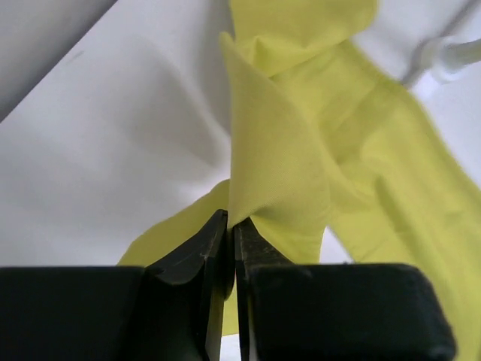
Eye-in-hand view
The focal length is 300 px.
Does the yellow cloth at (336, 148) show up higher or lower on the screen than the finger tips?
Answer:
higher
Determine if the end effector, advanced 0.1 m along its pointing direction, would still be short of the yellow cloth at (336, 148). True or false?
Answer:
true
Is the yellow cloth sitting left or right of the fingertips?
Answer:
right
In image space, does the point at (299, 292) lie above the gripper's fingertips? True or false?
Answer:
false
